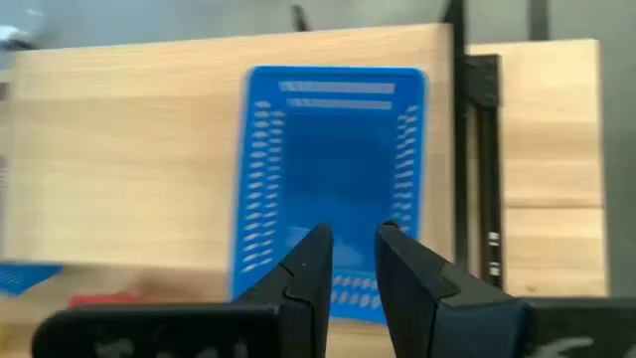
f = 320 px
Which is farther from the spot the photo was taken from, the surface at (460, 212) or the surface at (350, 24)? The surface at (350, 24).
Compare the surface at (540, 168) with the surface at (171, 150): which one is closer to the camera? The surface at (171, 150).
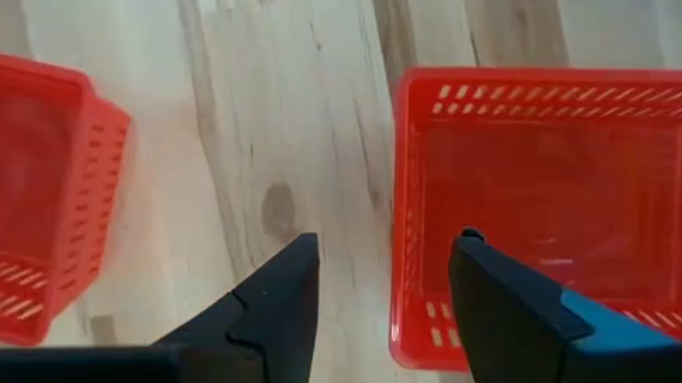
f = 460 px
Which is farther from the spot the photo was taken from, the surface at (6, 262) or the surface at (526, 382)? The surface at (6, 262).
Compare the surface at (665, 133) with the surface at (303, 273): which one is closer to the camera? The surface at (303, 273).
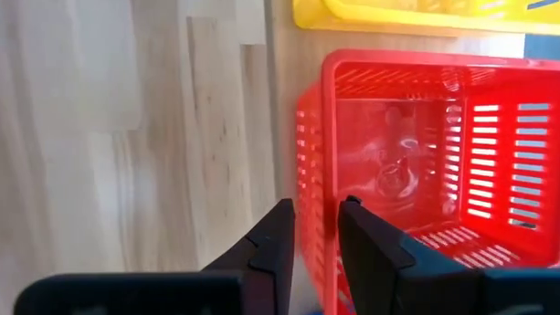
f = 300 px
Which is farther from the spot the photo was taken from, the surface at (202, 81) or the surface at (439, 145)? The surface at (202, 81).
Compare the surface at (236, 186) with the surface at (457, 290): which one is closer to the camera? The surface at (457, 290).
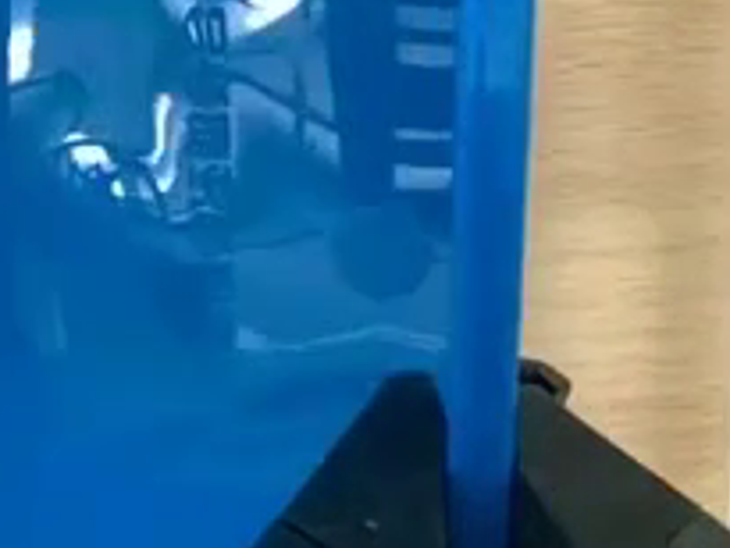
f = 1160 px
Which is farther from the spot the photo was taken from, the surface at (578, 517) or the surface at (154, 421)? The surface at (154, 421).
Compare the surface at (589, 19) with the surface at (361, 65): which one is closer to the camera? The surface at (361, 65).
